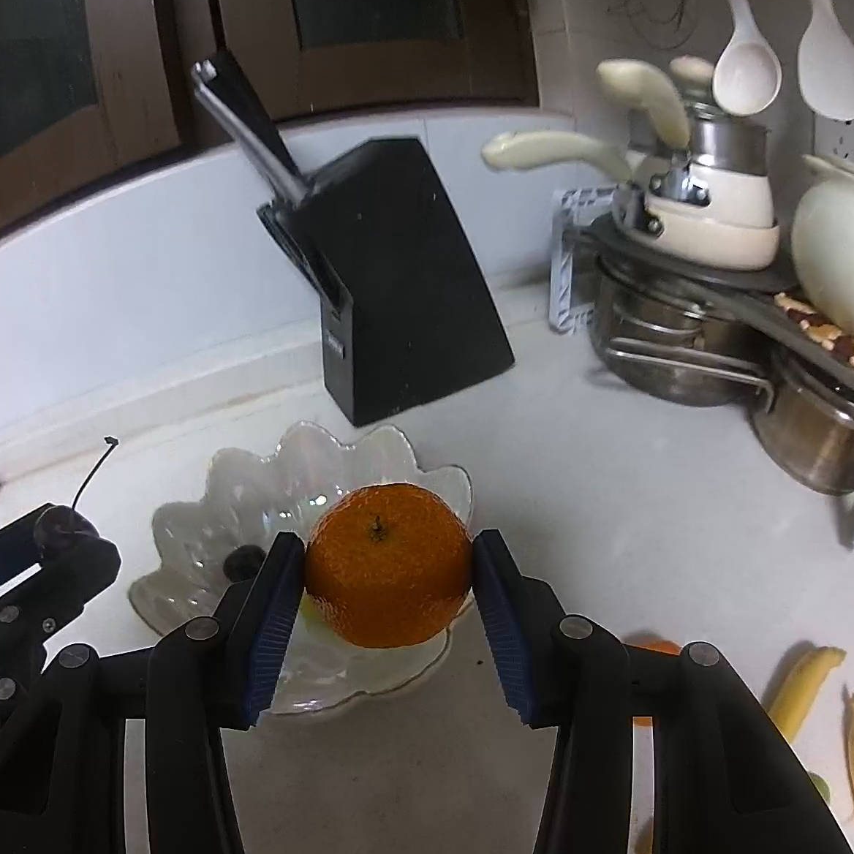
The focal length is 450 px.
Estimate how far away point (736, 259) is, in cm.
27.2
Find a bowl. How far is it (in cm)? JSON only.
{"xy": [256, 496], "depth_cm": 29.7}
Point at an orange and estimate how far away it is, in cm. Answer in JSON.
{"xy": [386, 572], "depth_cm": 10.5}
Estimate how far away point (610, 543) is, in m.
0.270
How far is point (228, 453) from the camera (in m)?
0.293
